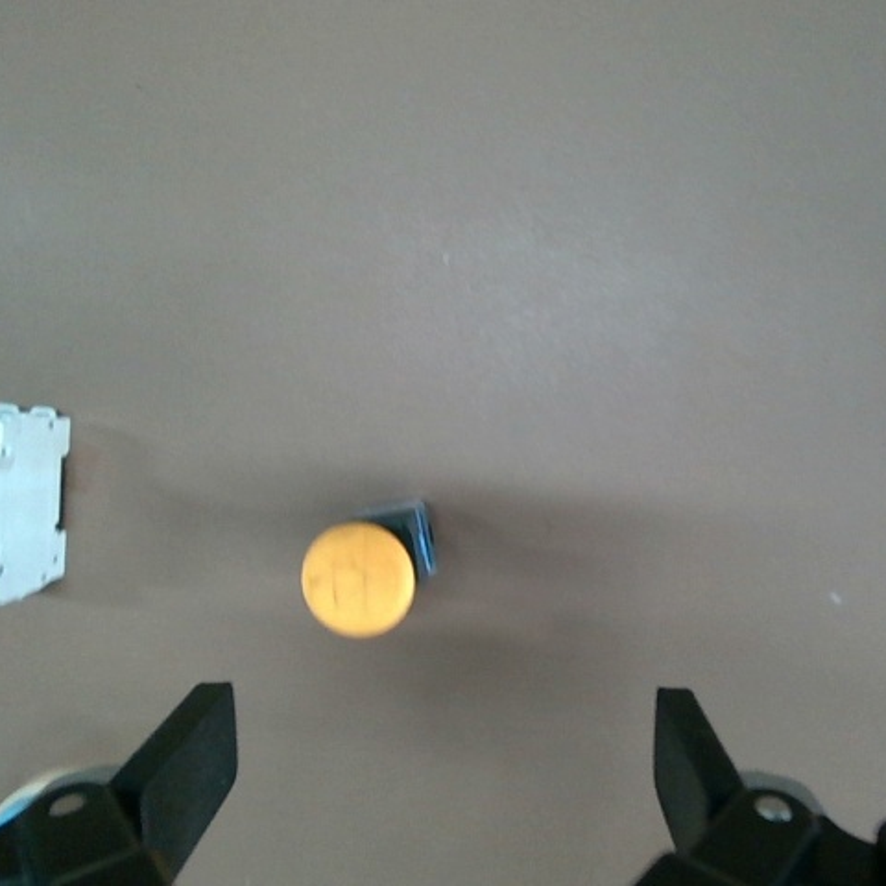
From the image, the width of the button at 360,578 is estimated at 40 mm.
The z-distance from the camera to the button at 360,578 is 245 mm.
